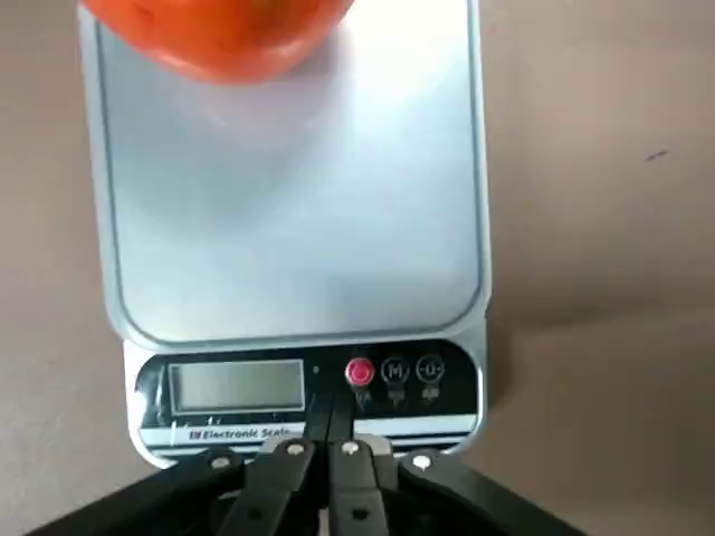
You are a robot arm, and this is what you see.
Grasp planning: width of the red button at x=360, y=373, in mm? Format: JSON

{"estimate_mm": 12}

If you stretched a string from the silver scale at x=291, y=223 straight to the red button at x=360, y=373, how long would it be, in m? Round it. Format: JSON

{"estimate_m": 0.07}

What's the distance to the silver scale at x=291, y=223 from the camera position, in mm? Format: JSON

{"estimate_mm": 165}

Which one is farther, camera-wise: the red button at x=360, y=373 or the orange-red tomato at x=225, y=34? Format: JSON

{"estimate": "red button"}

